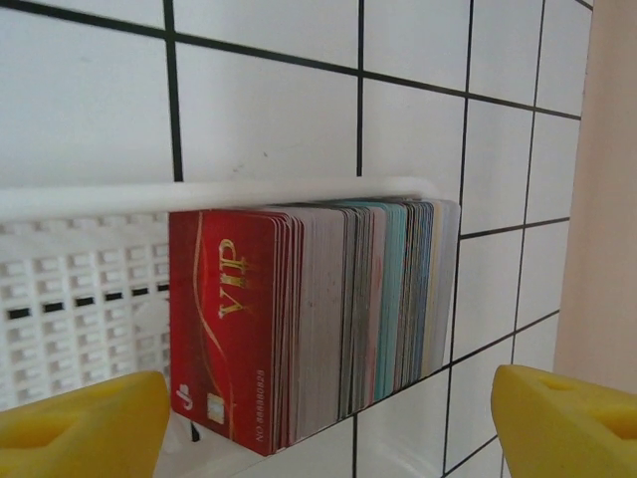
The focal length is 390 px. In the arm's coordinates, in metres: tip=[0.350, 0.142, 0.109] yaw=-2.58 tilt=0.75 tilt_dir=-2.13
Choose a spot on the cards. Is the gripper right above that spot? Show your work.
Cards: pixel (234, 339)
Going straight down, the gripper lands at: (207, 316)
Gap right in the picture ≈ 0.005 m
Gap up in the picture ≈ -0.008 m
Picture right, in the arm's axes = (cos(yaw), sin(yaw)) = (cos(-2.58), sin(-2.58)) = (-0.846, -0.533)
Picture up, in the arm's axes = (-sin(yaw), cos(yaw)) = (0.533, -0.846)
Move = gap right × picture right + gap up × picture up = 0.005 × (-0.846, -0.533) + (-0.008) × (0.533, -0.846) = (-0.008, 0.004) m
New position = tip + move = (0.350, 0.142) + (-0.008, 0.004) = (0.342, 0.146) m
Length of the move = √((-0.008)² + 0.004²) = 0.009 m
Lined up (within 0.02 m)? 0.009 < 0.02, so yes
